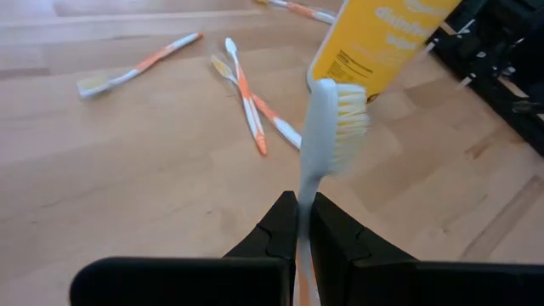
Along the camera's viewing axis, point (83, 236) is 0.216 m out.
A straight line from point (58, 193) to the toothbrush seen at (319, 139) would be 0.243 m long.
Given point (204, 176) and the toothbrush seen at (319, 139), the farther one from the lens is point (204, 176).
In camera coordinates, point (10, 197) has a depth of 0.214 m.
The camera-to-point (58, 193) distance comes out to 0.226 m.
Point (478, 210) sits 0.379 m from the camera.
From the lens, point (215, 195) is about 0.269 m away.
